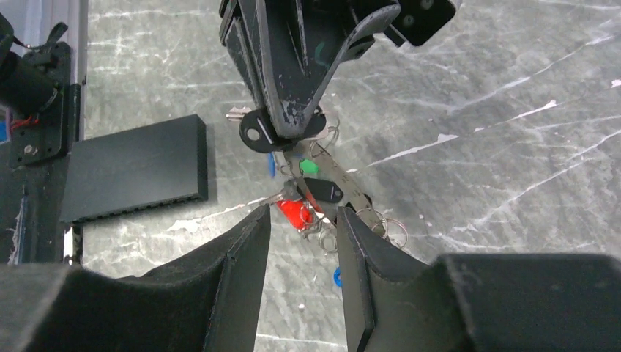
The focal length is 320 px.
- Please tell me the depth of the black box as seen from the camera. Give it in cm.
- The camera sees the black box at a depth of 35.4 cm.
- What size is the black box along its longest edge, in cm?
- Lengthwise, the black box comes in at around 16.3 cm.
